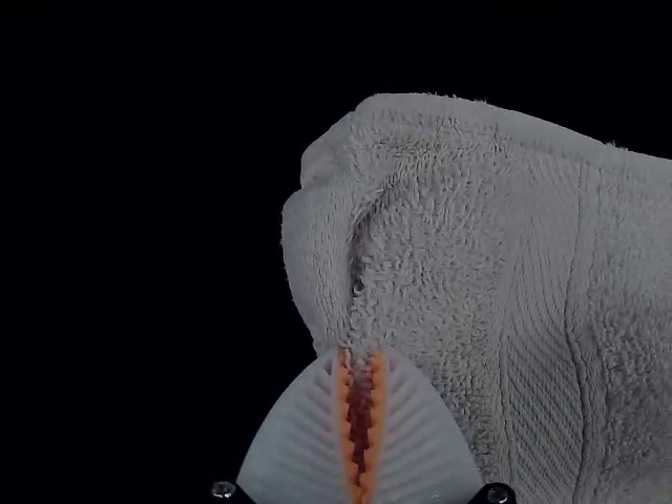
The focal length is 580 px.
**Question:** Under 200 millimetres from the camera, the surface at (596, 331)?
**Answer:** yes

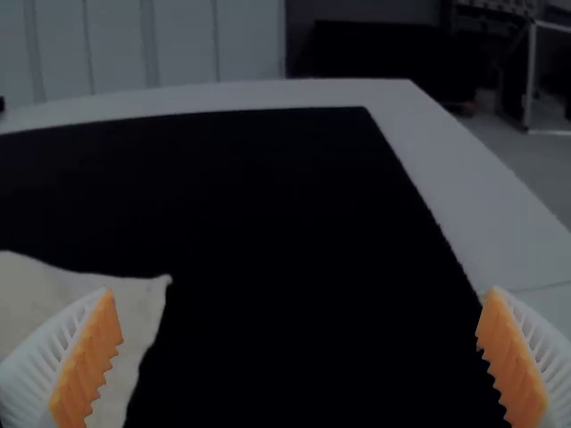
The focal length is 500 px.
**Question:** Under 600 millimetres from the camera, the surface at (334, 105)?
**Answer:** no

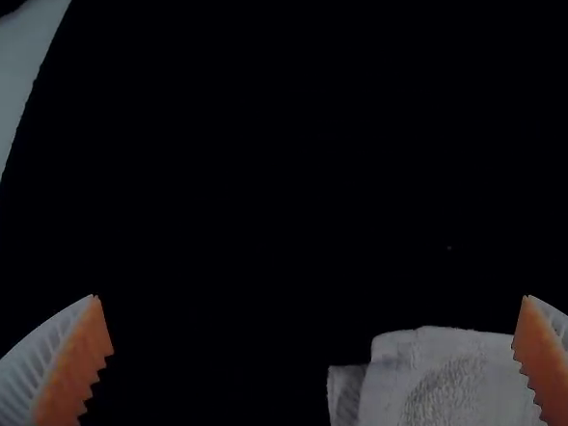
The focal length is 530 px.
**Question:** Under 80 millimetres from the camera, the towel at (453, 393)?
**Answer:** no

